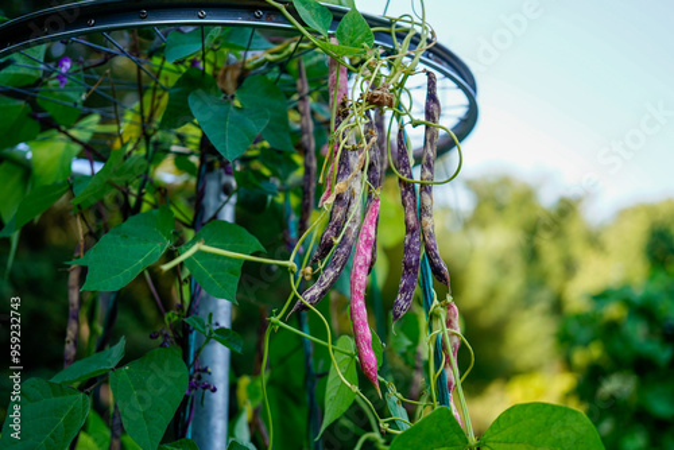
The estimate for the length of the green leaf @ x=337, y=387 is 7.9cm.
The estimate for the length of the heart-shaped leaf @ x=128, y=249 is 9.3cm.
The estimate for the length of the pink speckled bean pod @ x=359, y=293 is 13.8cm.
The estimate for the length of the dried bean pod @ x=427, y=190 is 15.8cm.
